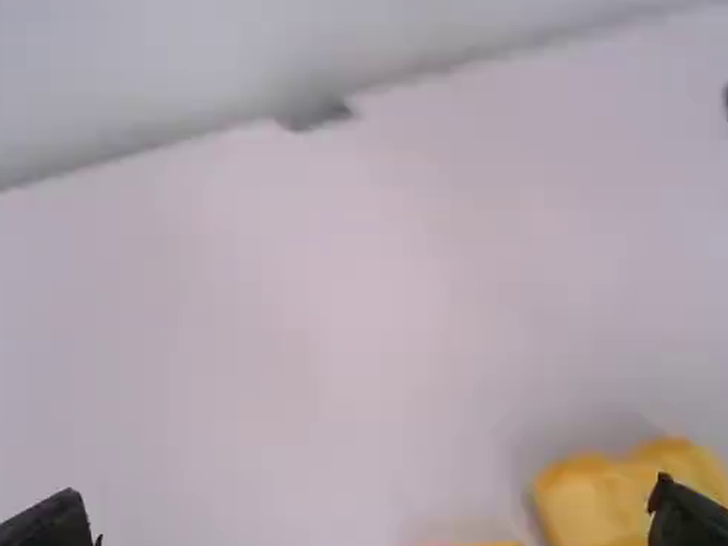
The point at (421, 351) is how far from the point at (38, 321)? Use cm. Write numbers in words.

twenty-four centimetres

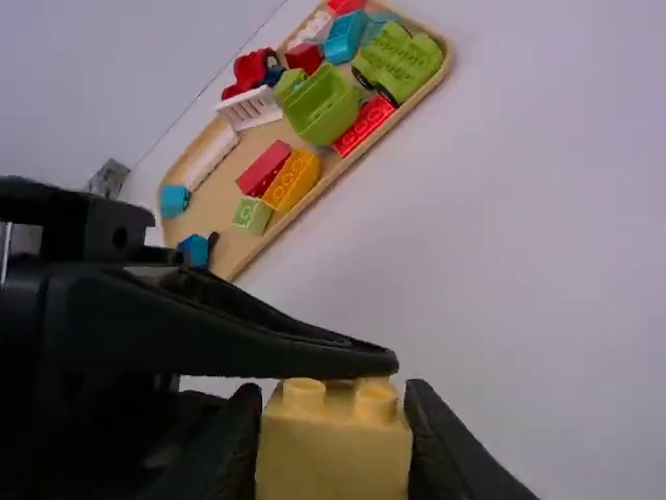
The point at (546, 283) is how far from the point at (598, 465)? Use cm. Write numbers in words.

ten centimetres

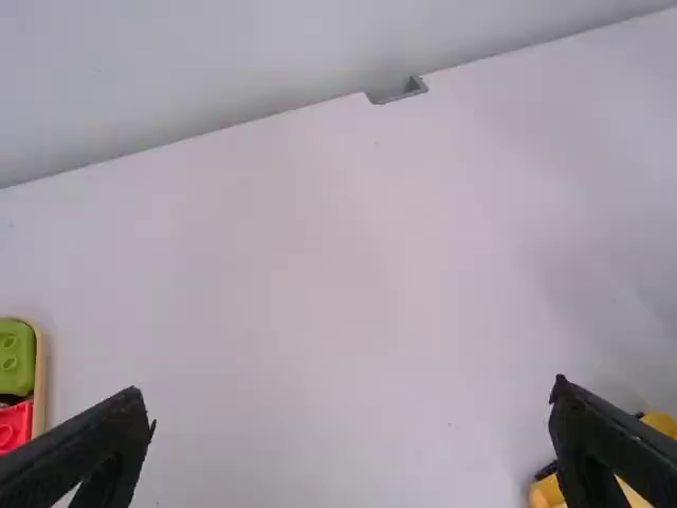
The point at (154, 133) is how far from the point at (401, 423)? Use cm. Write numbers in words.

thirty-eight centimetres

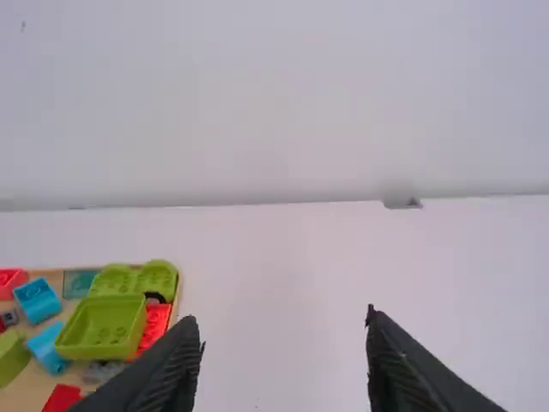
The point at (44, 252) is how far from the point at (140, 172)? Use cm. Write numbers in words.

nineteen centimetres

